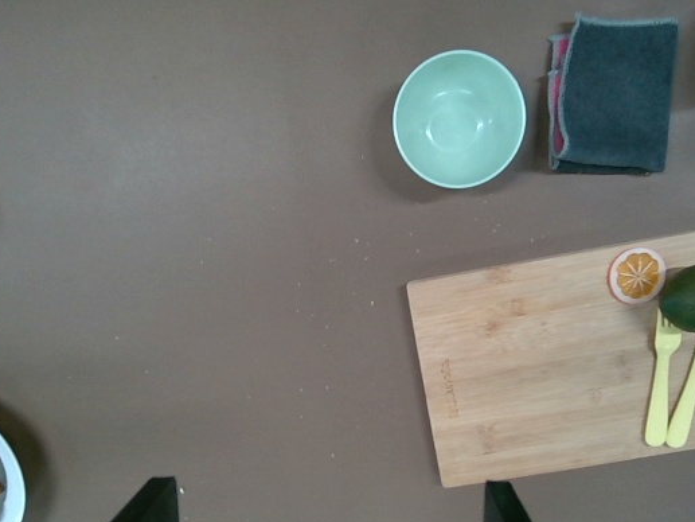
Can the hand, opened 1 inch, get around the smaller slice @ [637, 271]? No.
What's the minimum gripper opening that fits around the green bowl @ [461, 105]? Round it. 5 inches.
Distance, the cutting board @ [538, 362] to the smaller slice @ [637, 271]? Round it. 5 inches.
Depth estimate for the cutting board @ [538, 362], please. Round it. 22 inches.
